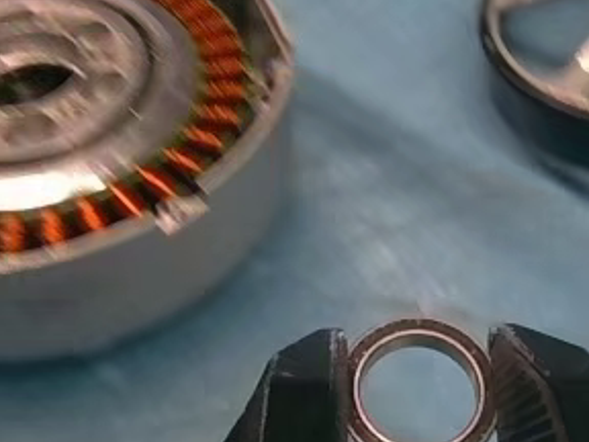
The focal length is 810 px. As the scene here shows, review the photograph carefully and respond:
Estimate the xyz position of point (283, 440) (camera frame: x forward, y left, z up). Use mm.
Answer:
(73, 1, -20)

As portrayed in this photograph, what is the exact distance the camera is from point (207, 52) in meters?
0.151

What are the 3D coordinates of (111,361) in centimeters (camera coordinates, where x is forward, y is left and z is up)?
(14.2, 3.2, -2.5)

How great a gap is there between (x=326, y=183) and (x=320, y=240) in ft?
0.047

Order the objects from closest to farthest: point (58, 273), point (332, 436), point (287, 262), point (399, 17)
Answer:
point (332, 436)
point (58, 273)
point (287, 262)
point (399, 17)

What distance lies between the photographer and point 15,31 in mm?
157

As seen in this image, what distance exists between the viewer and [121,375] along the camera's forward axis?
0.140 m

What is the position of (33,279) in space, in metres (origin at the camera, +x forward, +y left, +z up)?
(0.121, 0.039, -0.009)

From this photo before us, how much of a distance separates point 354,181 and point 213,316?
0.133 ft

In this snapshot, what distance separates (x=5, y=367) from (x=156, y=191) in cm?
4.3

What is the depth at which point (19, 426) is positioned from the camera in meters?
0.136

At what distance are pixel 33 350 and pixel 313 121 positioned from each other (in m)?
0.076

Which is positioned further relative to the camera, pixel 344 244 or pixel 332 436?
pixel 344 244

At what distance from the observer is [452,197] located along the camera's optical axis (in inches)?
6.28

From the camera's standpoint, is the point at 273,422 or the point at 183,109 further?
the point at 183,109

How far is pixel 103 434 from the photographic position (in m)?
0.134

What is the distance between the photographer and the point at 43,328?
5.11 inches

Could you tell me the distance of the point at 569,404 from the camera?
0.074 m

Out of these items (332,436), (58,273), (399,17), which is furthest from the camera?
(399,17)

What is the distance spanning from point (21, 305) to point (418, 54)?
107mm

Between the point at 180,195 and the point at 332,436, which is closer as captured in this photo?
the point at 332,436

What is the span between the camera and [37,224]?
13.2 cm
